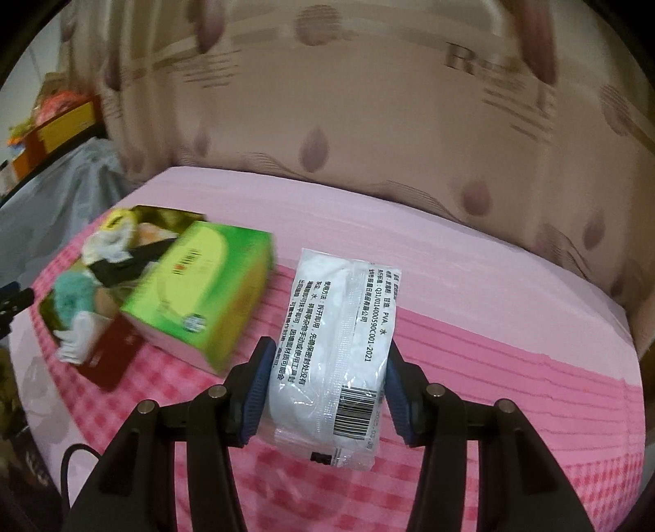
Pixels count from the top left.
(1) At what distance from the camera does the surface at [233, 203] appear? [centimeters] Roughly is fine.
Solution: 40 cm
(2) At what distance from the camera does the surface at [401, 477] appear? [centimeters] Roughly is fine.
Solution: 14 cm
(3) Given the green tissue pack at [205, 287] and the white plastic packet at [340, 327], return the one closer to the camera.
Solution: the white plastic packet
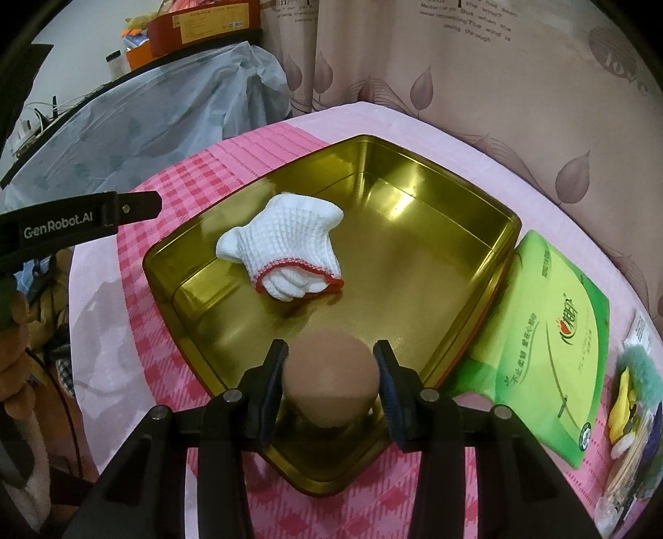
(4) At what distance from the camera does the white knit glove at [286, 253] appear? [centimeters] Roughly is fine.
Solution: 15 cm
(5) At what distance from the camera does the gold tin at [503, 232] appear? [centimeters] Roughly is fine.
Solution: 18 cm
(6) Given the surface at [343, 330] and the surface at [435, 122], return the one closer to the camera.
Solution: the surface at [343, 330]
